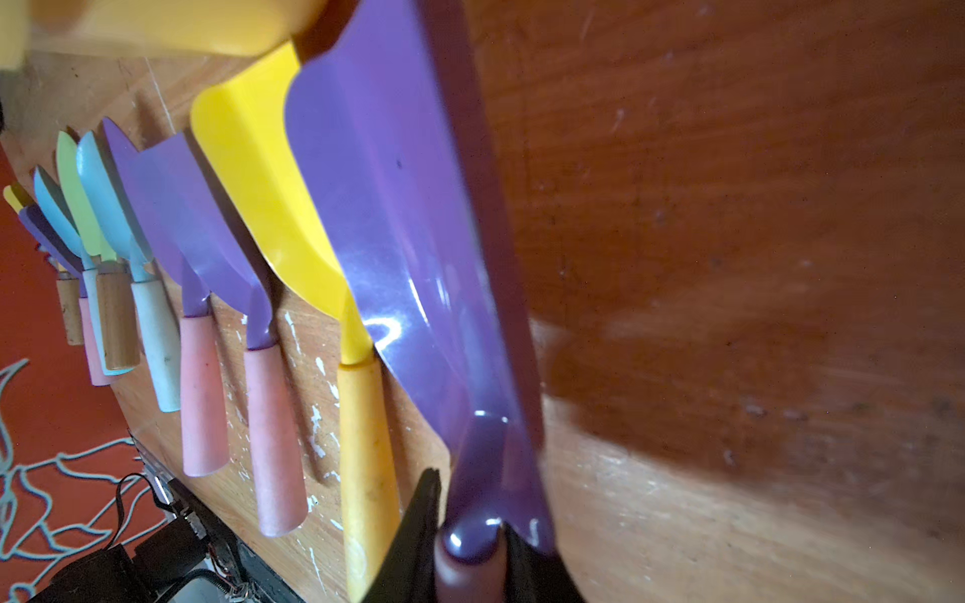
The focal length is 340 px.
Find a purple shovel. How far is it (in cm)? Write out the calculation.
Location: (169, 179)
Opposite edges: (163, 142), (307, 508)
Apparent span = sqrt((307 - 163)^2 + (508 - 142)^2) = 393 px
True span: about 19.6 cm
Distance from the camera = focal length * true span / apparent span = 340 * 19.6 / 393 = 17.0 cm
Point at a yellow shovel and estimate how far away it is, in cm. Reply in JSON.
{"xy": [239, 109], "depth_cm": 11.8}
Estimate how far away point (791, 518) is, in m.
0.079
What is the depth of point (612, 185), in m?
0.079
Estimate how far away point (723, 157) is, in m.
0.067
